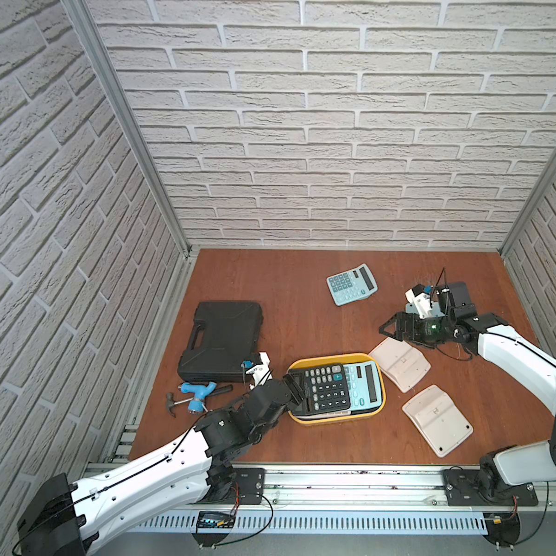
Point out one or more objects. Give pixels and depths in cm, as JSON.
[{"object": "black tool case", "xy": [224, 334], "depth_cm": 94.5}]
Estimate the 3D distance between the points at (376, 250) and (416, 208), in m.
0.209
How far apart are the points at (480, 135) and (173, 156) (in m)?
0.889
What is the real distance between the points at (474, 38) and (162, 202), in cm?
96.7
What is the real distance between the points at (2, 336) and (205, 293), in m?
0.565
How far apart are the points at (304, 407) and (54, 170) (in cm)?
72.5
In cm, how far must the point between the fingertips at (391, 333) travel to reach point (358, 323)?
19.0
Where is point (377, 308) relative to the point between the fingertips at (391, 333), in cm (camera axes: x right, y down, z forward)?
-0.6, -4.6, 21.2
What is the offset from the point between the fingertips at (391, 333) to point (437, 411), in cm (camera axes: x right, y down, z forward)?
10.9, 19.1, -2.2
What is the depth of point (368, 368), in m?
0.870
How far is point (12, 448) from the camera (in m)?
0.587
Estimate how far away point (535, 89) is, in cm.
84.4
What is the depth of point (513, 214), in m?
1.148
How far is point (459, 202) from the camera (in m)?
1.120
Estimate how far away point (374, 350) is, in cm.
96.4
